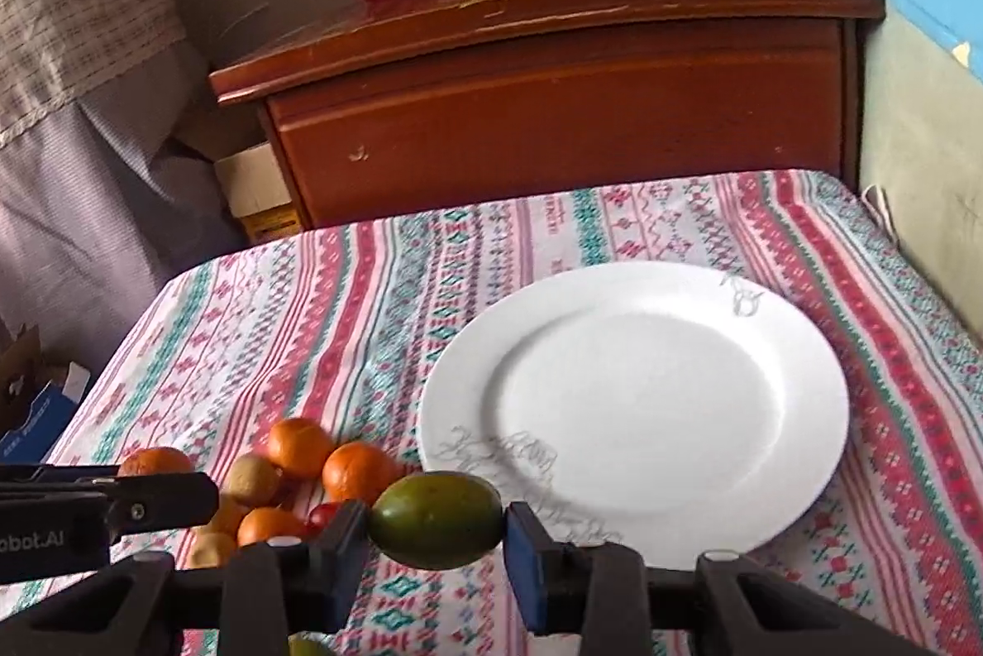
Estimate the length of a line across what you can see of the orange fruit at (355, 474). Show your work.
Actual size ≈ 3.3 cm
Edge pixels: (330, 499), (382, 450)
Size in pixels = √((382 - 330)² + (499 - 450)²) = 71 px
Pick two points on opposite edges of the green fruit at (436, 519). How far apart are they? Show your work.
Actual size ≈ 2.3 cm
Edge pixels: (436, 471), (436, 570)
Size in pixels = 570 - 471 = 99 px
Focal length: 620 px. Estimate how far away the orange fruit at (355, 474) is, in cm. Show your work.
Depth = focal length · actual size / size in pixels = 620 · 3.3 / 71 = 28.8 cm
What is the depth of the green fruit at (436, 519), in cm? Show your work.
Depth = focal length · actual size / size in pixels = 620 · 2.3 / 99 = 14.4 cm
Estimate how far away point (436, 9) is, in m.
0.35
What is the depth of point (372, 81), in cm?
40.8
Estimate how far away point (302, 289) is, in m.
0.45
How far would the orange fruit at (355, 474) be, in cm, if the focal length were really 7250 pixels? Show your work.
Depth = focal length · actual size / size in pixels = 7250 · 3.3 / 71 = 337.0 cm
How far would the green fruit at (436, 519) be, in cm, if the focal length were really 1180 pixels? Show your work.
Depth = focal length · actual size / size in pixels = 1180 · 2.3 / 99 = 27.4 cm
